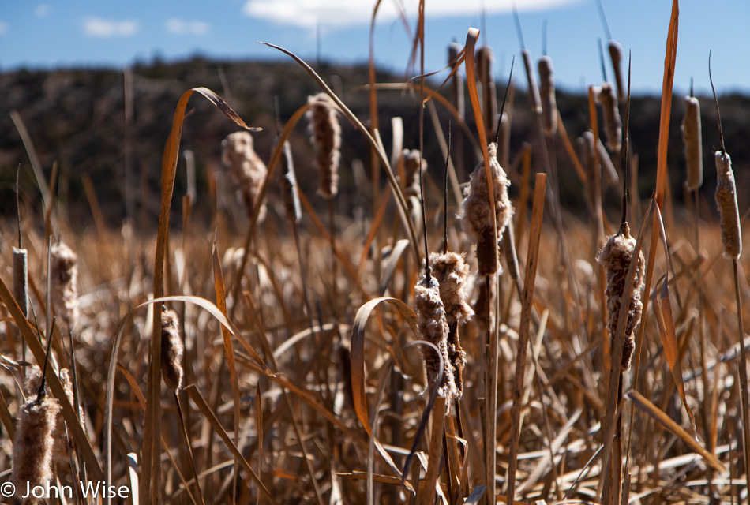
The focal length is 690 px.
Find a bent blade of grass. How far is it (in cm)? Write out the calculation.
Location: (371, 143)
Edge pixels: (265, 42), (418, 263)
Apparent size = sqrt((418 - 265)^2 + (263 - 42)^2) = 269 px
Actual size: about 30.8 cm
Depth = focal length * actual size / apparent size = 690 * 30.8 / 269 = 79.0 cm
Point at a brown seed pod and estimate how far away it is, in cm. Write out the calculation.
Location: (616, 288)
Edge pixels: (620, 230), (627, 368)
Apparent size = sqrt((627 - 620)^2 + (368 - 230)^2) = 138 px
Actual size: about 13.9 cm
Depth = focal length * actual size / apparent size = 690 * 13.9 / 138 = 69.5 cm
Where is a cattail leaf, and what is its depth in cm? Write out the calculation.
Location: (226, 338)
Edge pixels: (215, 241), (235, 474)
Apparent size = sqrt((235 - 215)^2 + (474 - 241)^2) = 234 px
Actual size: about 25.6 cm
Depth = focal length * actual size / apparent size = 690 * 25.6 / 234 = 75.5 cm
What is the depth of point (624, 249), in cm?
68.4
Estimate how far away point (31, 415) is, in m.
0.67
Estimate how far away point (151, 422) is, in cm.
72.2
